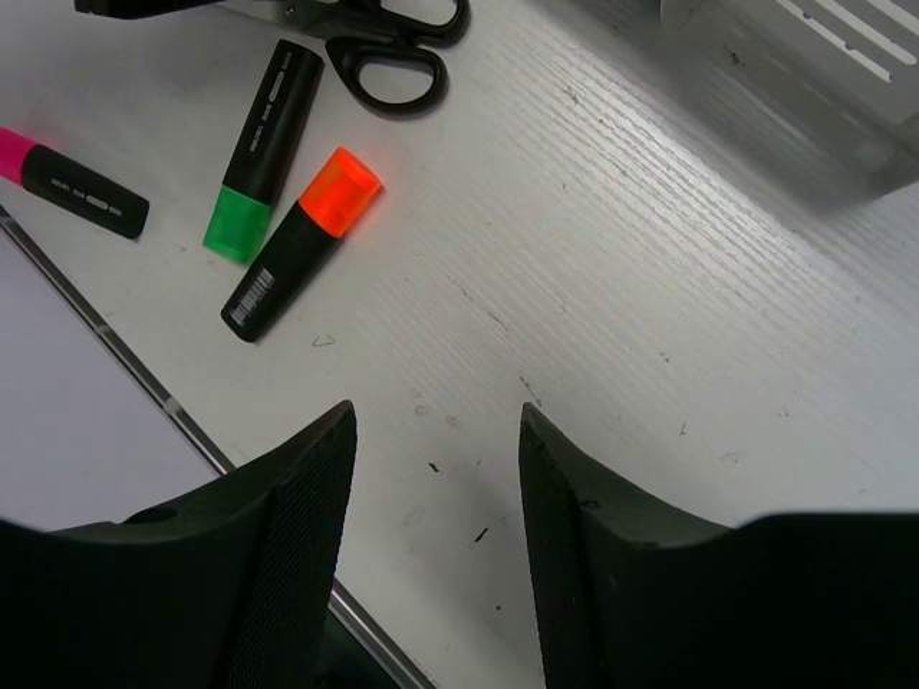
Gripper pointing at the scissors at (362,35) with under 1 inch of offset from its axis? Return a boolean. False
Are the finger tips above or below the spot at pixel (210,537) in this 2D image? Above
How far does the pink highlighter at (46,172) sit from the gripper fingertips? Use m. 0.289 meters
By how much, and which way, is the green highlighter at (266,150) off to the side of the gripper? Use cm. 8.6 centimeters left
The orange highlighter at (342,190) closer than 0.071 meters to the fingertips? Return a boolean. False
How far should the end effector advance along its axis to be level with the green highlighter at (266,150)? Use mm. 158 millimeters
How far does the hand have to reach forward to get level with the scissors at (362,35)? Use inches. 7.5 inches
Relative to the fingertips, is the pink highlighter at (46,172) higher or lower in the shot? Higher
